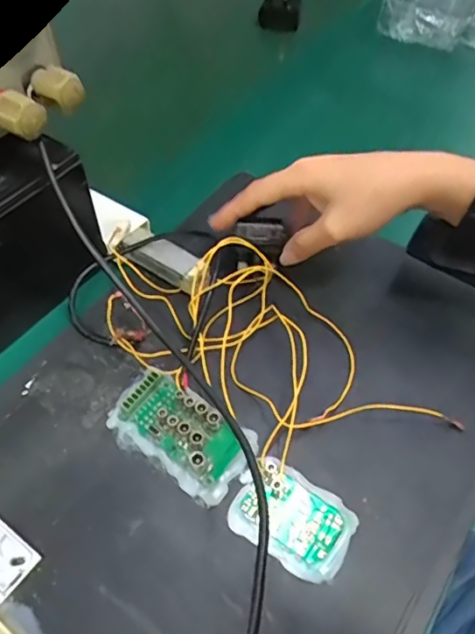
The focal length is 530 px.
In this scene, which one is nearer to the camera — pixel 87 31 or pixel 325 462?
pixel 325 462

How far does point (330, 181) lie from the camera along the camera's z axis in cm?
33.4

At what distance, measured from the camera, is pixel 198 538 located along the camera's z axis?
30.0 cm

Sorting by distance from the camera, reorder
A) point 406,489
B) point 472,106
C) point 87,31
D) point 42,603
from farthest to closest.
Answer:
point 87,31
point 472,106
point 406,489
point 42,603

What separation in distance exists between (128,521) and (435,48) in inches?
23.32

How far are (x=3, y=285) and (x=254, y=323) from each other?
18.0 cm

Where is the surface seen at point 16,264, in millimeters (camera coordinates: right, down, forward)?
(-157, -37, 378)

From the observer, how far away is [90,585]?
284 millimetres

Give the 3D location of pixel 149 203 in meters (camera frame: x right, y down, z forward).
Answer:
(-0.130, -0.167, 0.785)

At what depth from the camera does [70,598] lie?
0.920ft

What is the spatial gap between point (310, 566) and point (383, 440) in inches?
3.50

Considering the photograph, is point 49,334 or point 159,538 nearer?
point 159,538

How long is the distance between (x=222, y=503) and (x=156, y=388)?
0.282 ft

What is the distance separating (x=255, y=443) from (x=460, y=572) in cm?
26.3

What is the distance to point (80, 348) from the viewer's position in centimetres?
37.2

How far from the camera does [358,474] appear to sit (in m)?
0.32

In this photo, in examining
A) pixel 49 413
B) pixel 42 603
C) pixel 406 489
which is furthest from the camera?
pixel 49 413

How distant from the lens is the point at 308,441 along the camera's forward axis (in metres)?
0.33

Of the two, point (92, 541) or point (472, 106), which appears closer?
point (92, 541)

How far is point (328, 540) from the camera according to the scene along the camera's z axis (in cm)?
29.6

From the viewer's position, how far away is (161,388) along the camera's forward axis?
350 mm

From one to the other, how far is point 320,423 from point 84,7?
3.514ft

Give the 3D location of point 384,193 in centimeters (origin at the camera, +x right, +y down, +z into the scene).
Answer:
(9.0, -7.6, 32.6)
